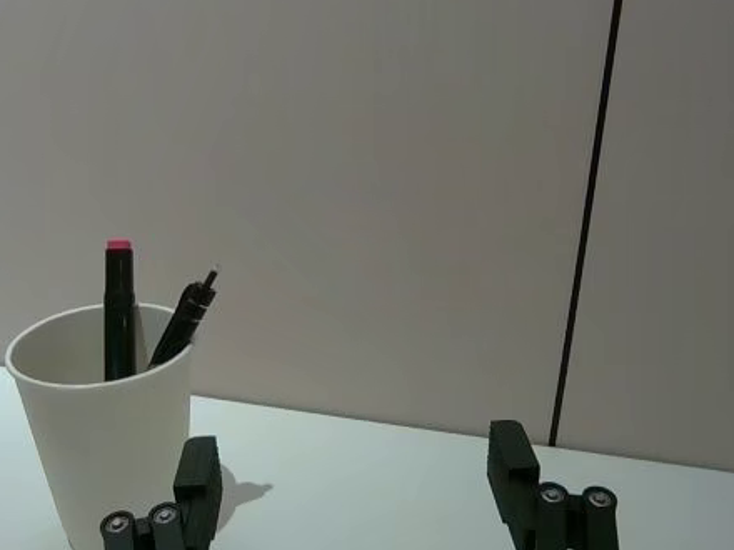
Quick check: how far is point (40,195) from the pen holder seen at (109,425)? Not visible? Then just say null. 0.239 m
